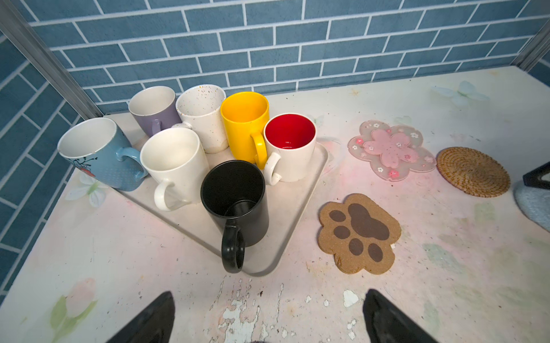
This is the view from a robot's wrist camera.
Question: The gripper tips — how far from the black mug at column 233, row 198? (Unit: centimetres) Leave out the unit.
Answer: 23.1

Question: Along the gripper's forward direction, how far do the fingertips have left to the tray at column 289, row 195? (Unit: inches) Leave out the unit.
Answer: 9.0

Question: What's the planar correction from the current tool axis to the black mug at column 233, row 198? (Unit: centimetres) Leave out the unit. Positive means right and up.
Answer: [-5.8, -7.7]

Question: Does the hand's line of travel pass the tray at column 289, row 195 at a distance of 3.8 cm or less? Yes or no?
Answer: No

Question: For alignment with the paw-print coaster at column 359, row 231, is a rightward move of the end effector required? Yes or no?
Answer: Yes

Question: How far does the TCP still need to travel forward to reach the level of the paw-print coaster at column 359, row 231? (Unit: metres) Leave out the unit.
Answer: 0.173

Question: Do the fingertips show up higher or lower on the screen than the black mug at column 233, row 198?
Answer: Lower

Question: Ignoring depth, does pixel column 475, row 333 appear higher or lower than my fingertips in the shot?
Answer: Lower

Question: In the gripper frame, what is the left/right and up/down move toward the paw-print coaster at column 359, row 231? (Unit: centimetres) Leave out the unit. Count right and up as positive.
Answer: [14.2, -11.1]

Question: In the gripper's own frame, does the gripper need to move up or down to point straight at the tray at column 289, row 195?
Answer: down

